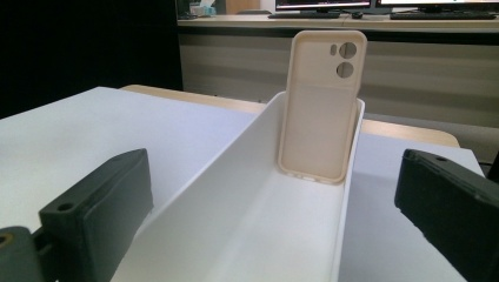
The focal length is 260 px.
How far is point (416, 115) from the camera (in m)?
1.382
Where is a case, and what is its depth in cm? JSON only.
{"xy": [320, 111], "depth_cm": 29.9}
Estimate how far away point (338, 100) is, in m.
0.290
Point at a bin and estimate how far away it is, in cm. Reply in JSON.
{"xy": [247, 223], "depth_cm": 25.9}
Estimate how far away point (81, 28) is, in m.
1.350
